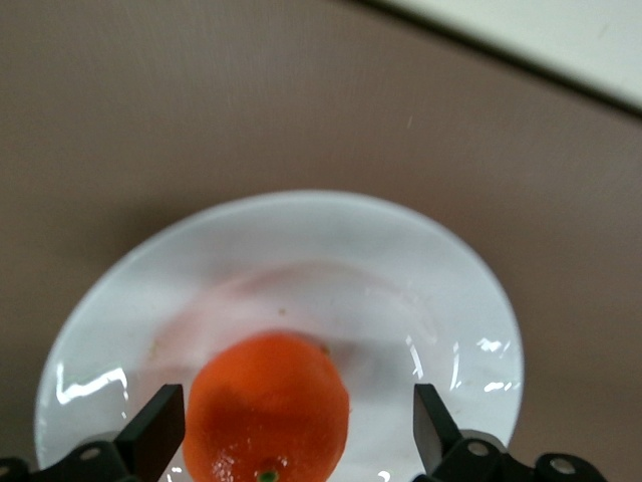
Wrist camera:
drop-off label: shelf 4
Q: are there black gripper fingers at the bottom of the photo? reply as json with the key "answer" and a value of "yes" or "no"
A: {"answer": "yes"}
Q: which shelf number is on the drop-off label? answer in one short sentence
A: the drop-off label says shelf 4.
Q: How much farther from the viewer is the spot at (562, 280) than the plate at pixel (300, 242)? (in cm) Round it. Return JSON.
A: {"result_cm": 6}
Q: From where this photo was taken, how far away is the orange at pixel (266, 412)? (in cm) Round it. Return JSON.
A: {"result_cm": 15}
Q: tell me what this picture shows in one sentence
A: a round orange fruit sits on a shiny white plate on a brownish surface.
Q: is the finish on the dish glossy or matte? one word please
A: glossy
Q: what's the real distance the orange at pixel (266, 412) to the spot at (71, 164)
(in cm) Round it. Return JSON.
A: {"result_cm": 13}
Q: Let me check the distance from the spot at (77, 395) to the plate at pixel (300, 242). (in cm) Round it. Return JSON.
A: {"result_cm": 12}
